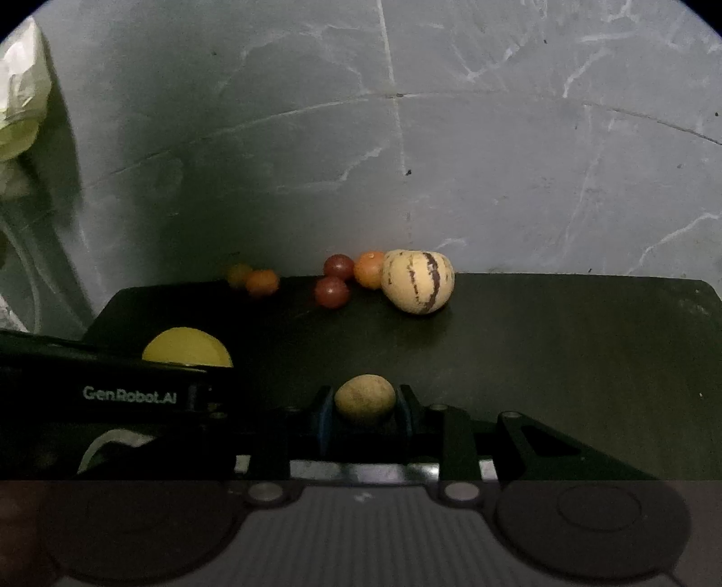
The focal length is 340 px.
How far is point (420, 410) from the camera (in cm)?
11.5
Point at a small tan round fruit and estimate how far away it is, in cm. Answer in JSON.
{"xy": [364, 399], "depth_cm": 13.8}
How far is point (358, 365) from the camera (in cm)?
21.3
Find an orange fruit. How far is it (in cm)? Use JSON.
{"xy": [370, 268], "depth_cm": 24.6}
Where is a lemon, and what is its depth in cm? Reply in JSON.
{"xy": [187, 346], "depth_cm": 16.6}
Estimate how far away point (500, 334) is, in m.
0.211
